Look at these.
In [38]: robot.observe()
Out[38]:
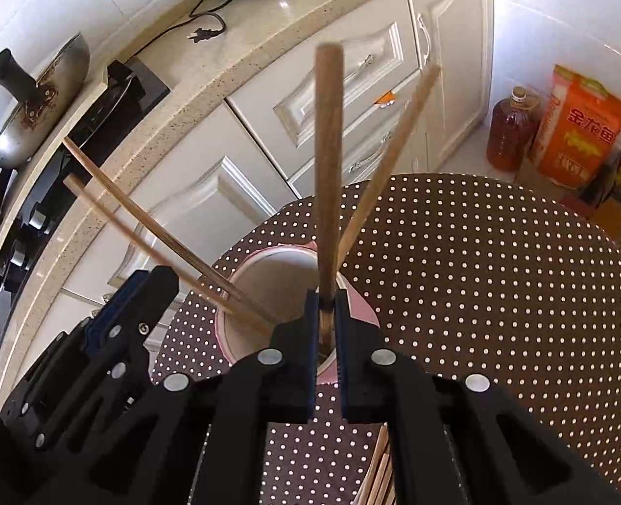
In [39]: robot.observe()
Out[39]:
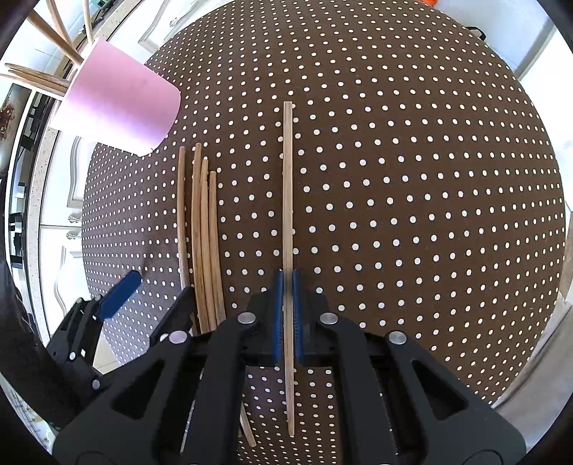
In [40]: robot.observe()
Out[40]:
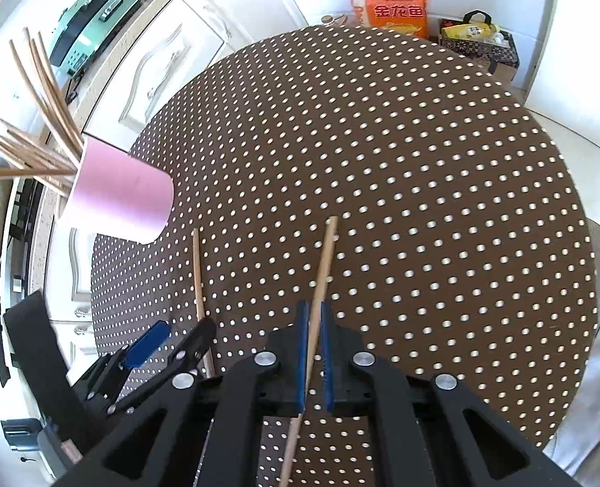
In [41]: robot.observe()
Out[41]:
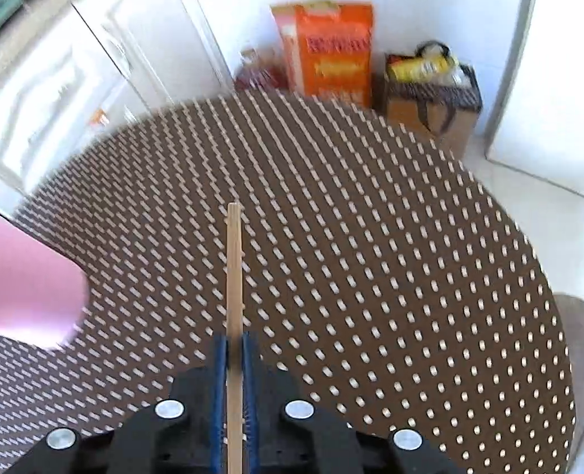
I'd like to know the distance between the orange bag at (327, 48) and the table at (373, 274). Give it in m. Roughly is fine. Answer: 0.88 m
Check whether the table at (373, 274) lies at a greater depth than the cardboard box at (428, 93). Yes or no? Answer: No
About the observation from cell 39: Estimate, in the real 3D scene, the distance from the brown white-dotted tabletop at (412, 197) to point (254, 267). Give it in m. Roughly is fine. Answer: 0.10 m
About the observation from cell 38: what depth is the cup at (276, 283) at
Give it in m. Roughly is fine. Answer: 0.19 m
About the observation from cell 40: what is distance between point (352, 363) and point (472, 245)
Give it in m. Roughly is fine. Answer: 0.12 m
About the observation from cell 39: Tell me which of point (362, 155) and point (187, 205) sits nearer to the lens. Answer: Point (362, 155)
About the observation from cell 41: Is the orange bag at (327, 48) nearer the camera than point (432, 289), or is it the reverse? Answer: Point (432, 289)
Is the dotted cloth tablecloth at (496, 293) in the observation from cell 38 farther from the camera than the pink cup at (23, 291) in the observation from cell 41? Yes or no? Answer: Yes
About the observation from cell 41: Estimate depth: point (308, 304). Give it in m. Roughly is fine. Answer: 0.21 m
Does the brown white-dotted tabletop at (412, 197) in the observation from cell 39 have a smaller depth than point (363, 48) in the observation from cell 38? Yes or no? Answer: Yes
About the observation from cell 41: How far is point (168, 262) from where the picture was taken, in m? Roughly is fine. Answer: 0.24 m
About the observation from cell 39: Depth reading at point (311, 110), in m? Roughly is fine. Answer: 0.12 m
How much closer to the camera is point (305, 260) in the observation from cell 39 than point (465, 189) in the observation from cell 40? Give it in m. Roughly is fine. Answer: 0.03 m
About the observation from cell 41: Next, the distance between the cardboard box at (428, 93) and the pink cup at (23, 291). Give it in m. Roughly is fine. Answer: 0.93 m
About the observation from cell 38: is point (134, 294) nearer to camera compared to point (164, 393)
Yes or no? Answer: No
